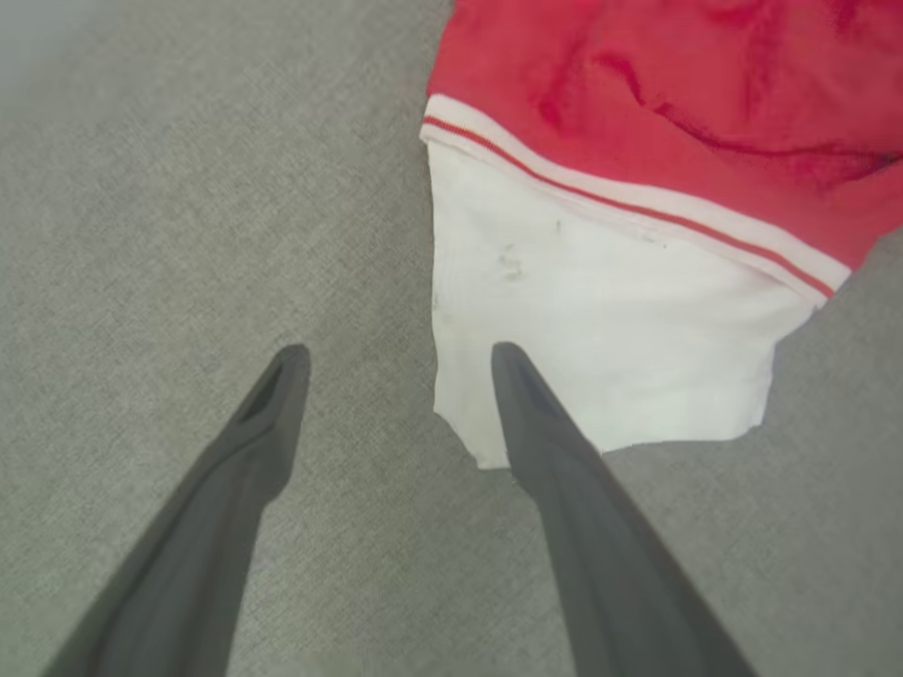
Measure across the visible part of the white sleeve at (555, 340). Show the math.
True span ≈ 13.2 cm
Opposite edges: (432, 292), (761, 421)
Span in the image = √((761 − 432)² + (421 − 292)²) = 353 px
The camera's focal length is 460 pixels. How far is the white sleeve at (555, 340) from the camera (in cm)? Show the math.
Distance = focal length × true span ÷ span in the image = 460 × 13.2 ÷ 353 = 17.2 cm
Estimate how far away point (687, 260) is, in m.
0.16
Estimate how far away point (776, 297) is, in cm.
16.0
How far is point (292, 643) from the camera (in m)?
0.17
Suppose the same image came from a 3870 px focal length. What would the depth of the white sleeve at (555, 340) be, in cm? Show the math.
Distance = focal length × true span ÷ span in the image = 3870 × 13.2 ÷ 353 = 144.7 cm
